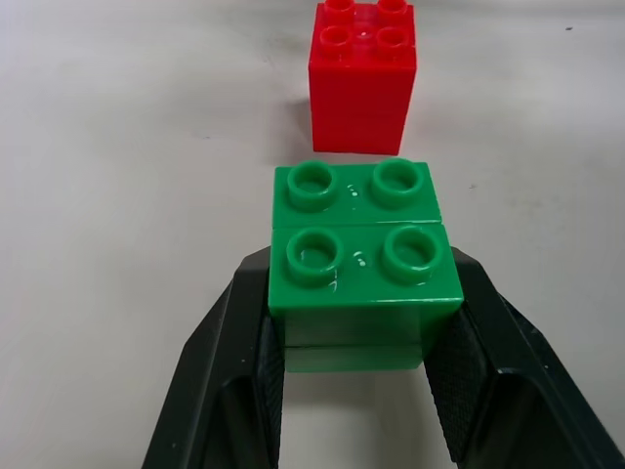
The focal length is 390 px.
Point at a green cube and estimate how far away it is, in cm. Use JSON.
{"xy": [361, 265], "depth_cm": 7.0}
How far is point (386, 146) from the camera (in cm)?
13.3
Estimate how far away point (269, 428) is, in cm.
6.6
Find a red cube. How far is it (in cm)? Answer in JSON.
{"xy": [363, 73], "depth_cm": 11.1}
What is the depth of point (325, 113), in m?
0.124
